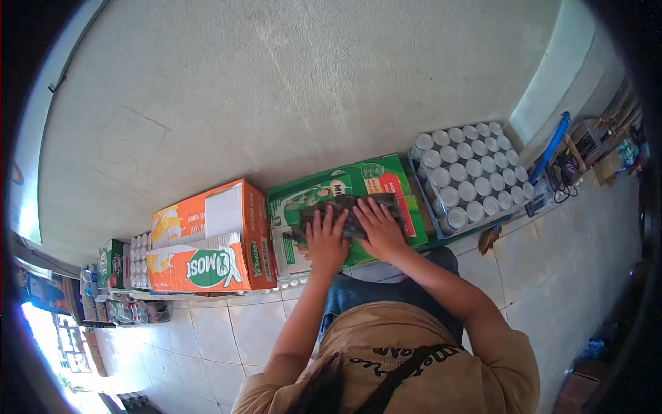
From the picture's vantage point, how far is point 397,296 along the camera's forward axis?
42.7 centimetres

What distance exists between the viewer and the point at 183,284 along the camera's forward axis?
1.409 ft

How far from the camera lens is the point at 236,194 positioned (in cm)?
46.6

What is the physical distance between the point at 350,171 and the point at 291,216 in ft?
0.654

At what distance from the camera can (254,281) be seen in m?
0.413

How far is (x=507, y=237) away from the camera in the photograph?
88.5 cm

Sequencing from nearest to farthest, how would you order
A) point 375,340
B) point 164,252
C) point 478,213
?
point 375,340, point 478,213, point 164,252

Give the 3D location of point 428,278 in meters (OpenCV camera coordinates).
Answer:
(0.195, 0.141, 0.393)

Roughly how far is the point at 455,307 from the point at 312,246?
0.346m

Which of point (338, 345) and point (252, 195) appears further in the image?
point (252, 195)

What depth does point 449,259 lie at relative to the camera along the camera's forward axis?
0.711 metres

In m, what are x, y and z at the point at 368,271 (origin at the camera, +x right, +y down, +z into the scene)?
(0.177, 0.319, 1.057)

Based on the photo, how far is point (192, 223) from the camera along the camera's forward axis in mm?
494

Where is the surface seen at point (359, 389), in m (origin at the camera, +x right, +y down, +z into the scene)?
(0.028, 0.201, 0.171)

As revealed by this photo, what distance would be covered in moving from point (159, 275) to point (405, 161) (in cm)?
82.6

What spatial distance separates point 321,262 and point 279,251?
13.1 cm

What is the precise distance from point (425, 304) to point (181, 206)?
2.220ft

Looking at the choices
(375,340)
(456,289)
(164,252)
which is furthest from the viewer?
(164,252)

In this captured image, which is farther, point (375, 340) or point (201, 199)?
point (201, 199)

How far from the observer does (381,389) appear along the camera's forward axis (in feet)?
0.553

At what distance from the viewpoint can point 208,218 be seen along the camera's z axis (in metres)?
0.460

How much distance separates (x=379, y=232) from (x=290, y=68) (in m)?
0.383

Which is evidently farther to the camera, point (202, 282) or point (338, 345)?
point (202, 282)
